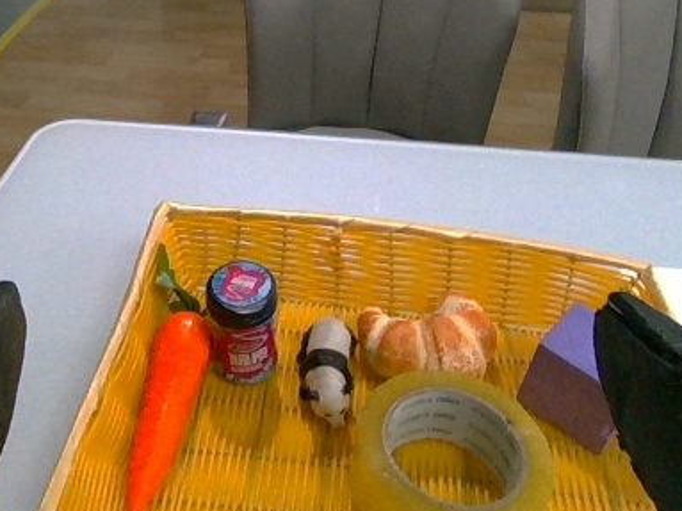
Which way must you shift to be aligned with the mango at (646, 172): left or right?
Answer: not in frame
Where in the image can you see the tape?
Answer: (453, 476)
